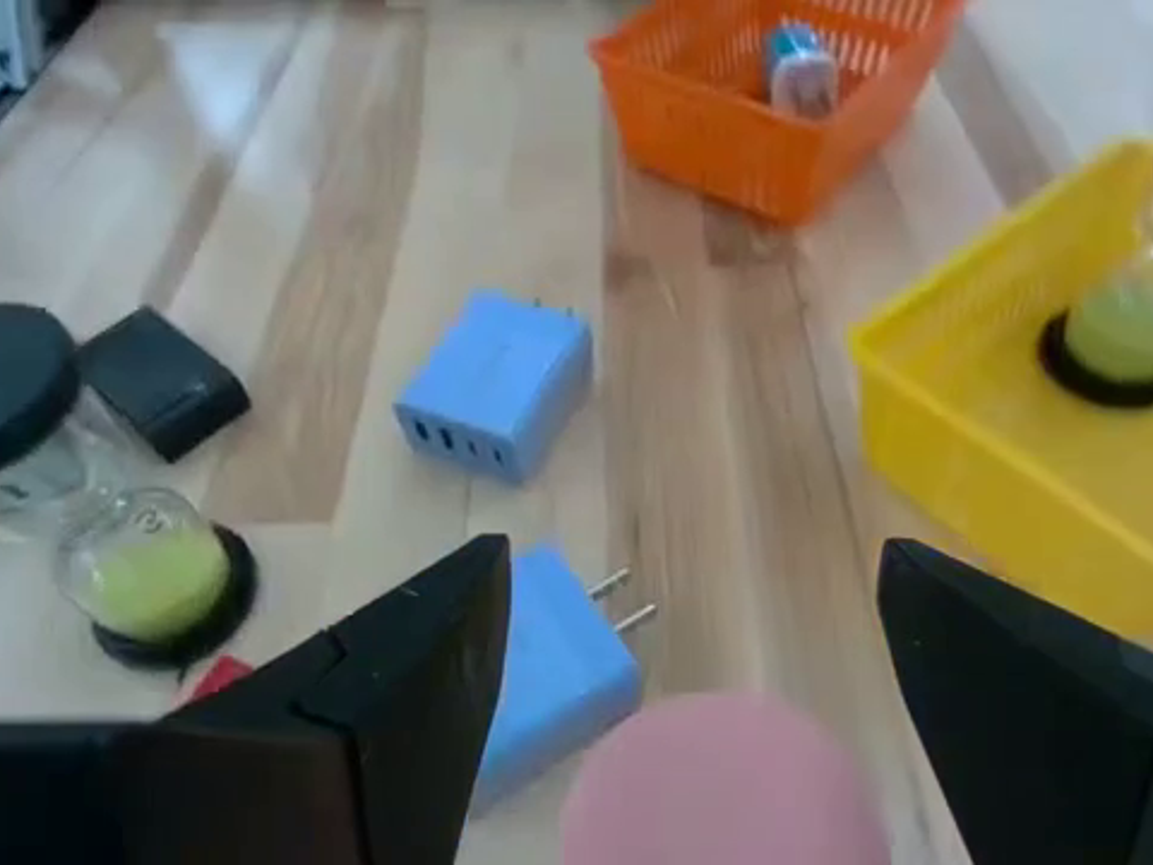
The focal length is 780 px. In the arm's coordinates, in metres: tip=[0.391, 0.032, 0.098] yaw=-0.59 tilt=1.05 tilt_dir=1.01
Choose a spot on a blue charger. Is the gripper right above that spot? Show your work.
Blue charger: at (491, 397)
Going straight down, the gripper lands at: (683, 793)
Offset right in the image: about -0.056 m
Offset up in the image: about 0.109 m
Image right, in the arm's axes = (cos(yaw), sin(yaw)) = (cos(-0.59), sin(-0.59)) = (0.831, -0.556)
Image up, in the arm's axes = (-sin(yaw), cos(yaw)) = (0.556, 0.831)
Move = offset right * image right + offset up * image up = -0.056 * (0.831, -0.556) + 0.109 * (0.556, 0.831) = (0.014, 0.122) m
Target = tip + move = (0.391, 0.032) + (0.014, 0.122) = (0.405, 0.154) m
Length of the move = sqrt(0.014^2 + 0.122^2) = 0.123 m
Lined up (within 0.02 m)? 0.123 >= 0.02, so no
